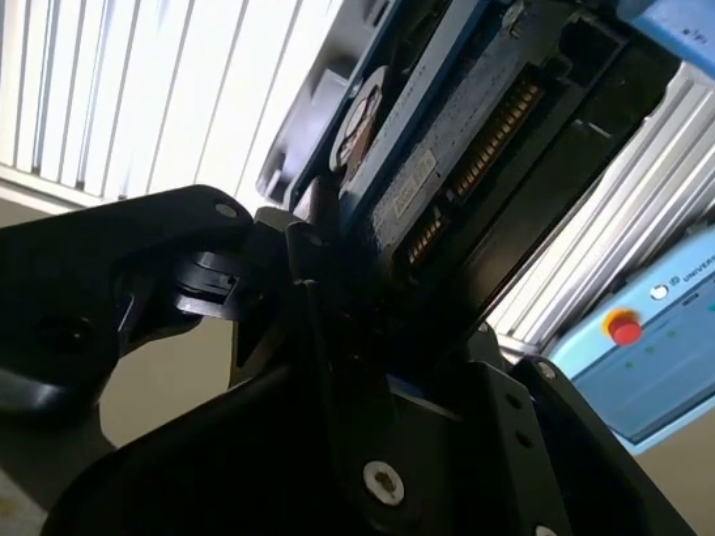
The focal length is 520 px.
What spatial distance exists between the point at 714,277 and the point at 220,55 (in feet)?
1.689

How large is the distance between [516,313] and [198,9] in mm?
432

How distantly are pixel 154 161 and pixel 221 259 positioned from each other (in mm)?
417

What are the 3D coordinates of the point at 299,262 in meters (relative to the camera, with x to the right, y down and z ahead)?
(-0.012, -0.001, 0.110)

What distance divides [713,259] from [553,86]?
518 millimetres

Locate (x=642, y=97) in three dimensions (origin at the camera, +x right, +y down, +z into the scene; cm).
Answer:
(4.8, -2.9, 8.6)

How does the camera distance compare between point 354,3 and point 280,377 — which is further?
point 354,3

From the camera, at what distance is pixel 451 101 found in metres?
0.115

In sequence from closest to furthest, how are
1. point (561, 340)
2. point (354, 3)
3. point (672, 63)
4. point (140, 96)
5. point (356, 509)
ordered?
point (356, 509)
point (672, 63)
point (354, 3)
point (140, 96)
point (561, 340)

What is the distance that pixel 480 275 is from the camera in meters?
0.103

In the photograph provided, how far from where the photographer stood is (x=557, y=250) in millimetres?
529

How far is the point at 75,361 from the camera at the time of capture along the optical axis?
0.217ft

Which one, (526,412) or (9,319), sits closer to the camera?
(9,319)

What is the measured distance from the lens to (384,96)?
0.155 metres

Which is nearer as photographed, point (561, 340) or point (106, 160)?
point (106, 160)

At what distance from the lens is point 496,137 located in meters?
0.099

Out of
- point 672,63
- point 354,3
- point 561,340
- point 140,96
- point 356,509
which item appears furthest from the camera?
point 561,340

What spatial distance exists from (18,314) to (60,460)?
20 millimetres

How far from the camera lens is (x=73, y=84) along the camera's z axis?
43.6 cm

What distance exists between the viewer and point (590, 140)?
90 mm

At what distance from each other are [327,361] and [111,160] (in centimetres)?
46.6

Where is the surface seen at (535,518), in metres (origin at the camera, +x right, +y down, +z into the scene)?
(0.025, 0.035, 0.073)

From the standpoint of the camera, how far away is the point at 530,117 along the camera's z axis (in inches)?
3.72
